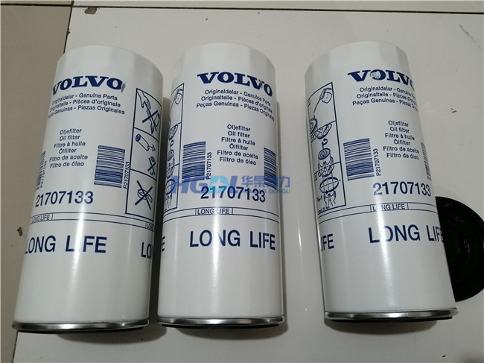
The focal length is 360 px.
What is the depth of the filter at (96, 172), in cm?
35.8
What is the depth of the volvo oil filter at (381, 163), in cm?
36.4
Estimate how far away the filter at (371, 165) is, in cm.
36.4
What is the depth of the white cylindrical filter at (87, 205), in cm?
35.8
